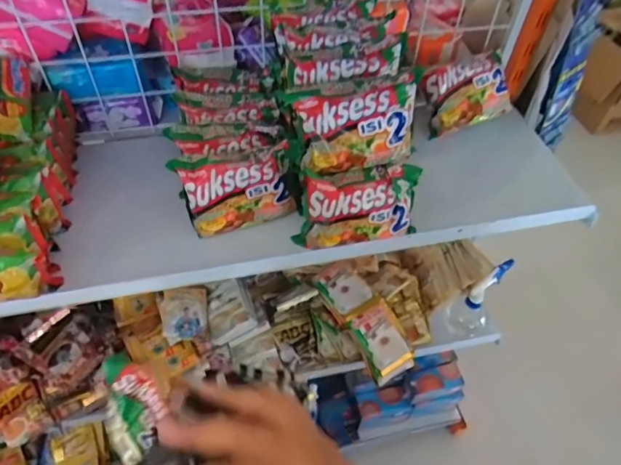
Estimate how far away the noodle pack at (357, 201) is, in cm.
62.2
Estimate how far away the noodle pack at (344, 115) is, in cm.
60.0
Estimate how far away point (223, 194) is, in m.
0.604
